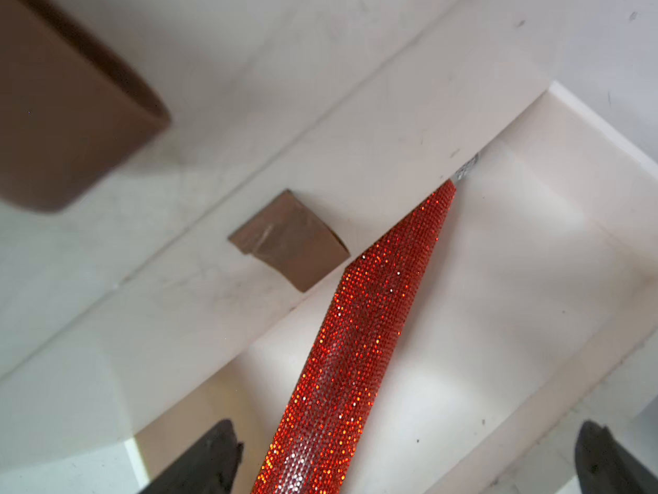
camera range to the spot at (125, 345) = 5 inches.
the spot at (493, 405) to the spot at (455, 66) straight line = 7 inches.
estimated depth of the spot at (317, 44) = 3 inches.
the spot at (293, 54) distance from viewpoint = 3 inches.
more remote of the spot at (493, 405) and the spot at (117, 287) = The spot at (493, 405).
the spot at (311, 105) camera range = 3 inches.
sensor-to-spot at (455, 66) distance = 4 inches.
